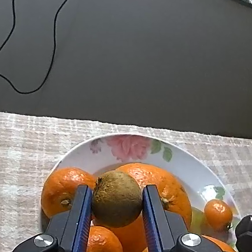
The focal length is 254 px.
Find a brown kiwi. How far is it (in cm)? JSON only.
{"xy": [116, 198], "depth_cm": 11.1}
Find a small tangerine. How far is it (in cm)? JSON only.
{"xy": [219, 214], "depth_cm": 19.5}
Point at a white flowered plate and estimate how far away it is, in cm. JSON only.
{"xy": [209, 179], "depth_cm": 23.8}
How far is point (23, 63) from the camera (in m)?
0.491
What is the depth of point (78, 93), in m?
0.591
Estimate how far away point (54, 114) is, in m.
0.619
